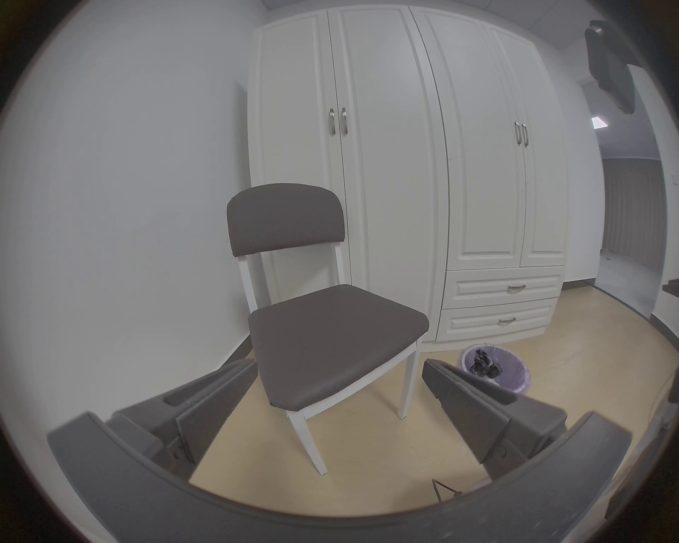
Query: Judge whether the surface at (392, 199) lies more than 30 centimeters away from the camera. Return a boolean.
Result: True
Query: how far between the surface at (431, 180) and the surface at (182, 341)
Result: 113 centimeters.
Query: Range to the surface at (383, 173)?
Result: 62 centimeters.
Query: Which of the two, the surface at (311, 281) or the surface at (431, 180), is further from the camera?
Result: The surface at (311, 281).
